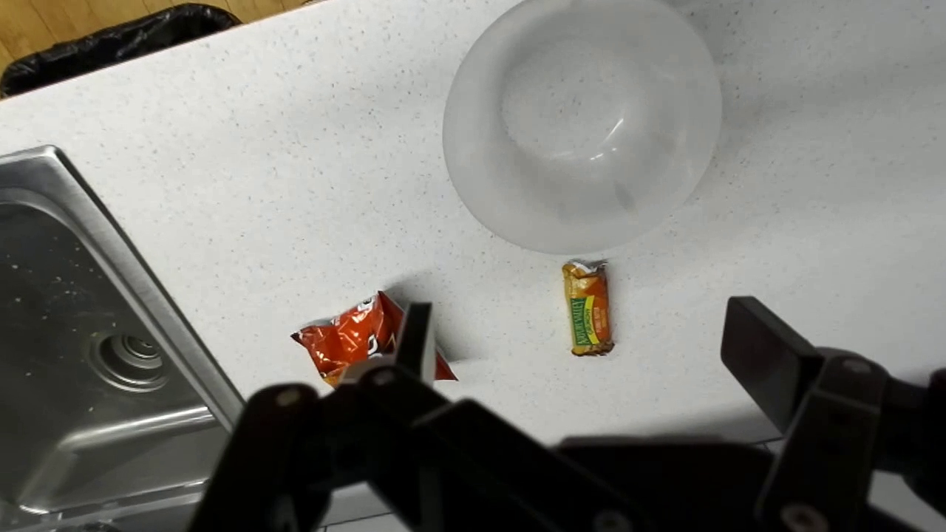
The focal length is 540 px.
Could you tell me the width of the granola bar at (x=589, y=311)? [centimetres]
4.1 cm
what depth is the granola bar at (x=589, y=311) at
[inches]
21.5 in
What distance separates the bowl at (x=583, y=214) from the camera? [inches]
17.9 in
